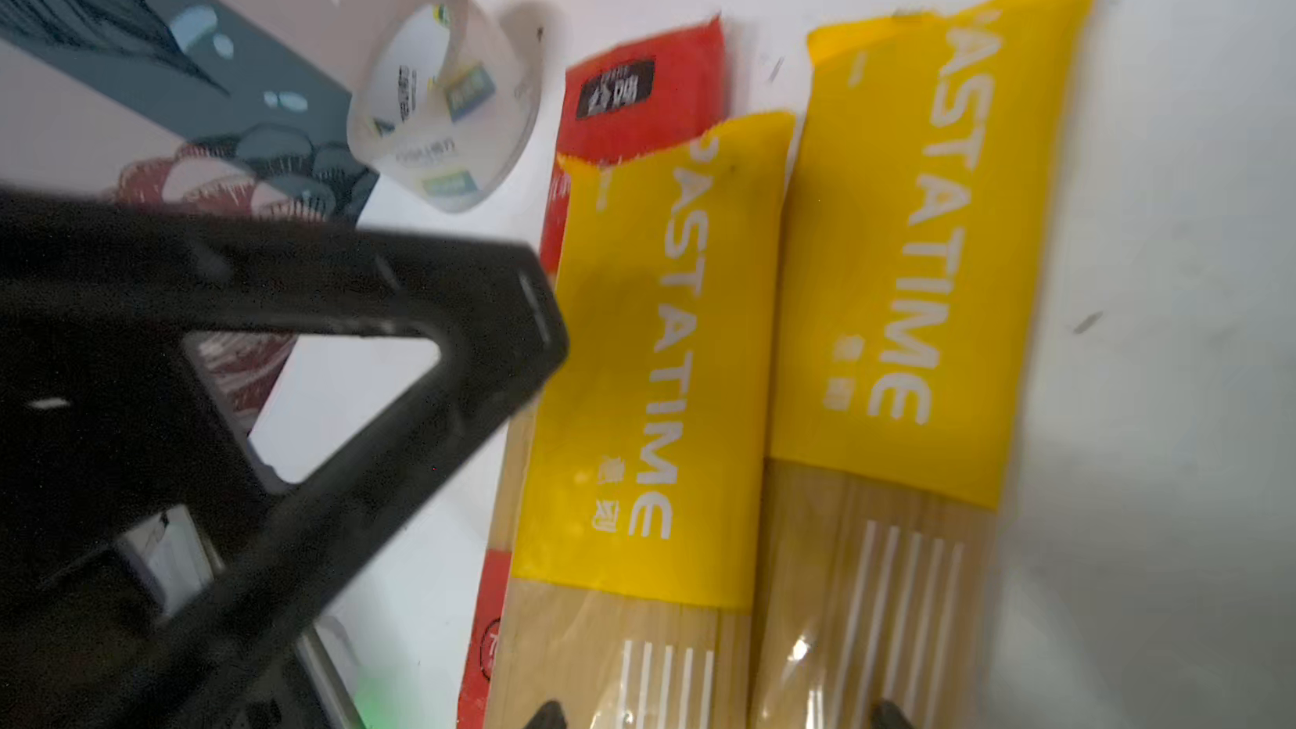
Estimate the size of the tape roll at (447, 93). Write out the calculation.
Actual size: about 9.4 cm
Endpoints: (399, 182), (495, 24)
Apparent size = sqrt((495 - 399)^2 + (182 - 24)^2) = 185 px
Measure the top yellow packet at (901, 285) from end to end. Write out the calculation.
Actual size: about 13.6 cm
Endpoints: (866, 475), (951, 16)
Apparent size = sqrt((951 - 866)^2 + (475 - 16)^2) = 467 px
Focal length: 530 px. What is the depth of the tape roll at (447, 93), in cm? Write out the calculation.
Distance = focal length * actual size / apparent size = 530 * 9.4 / 185 = 26.9 cm
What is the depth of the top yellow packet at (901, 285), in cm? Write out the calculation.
Distance = focal length * actual size / apparent size = 530 * 13.6 / 467 = 15.4 cm
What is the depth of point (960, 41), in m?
0.158
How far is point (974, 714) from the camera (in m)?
0.143
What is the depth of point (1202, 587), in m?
0.127
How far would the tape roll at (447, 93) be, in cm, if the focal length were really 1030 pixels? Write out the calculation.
Distance = focal length * actual size / apparent size = 1030 * 9.4 / 185 = 52.3 cm
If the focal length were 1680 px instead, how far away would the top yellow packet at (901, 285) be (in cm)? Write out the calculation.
Distance = focal length * actual size / apparent size = 1680 * 13.6 / 467 = 48.9 cm
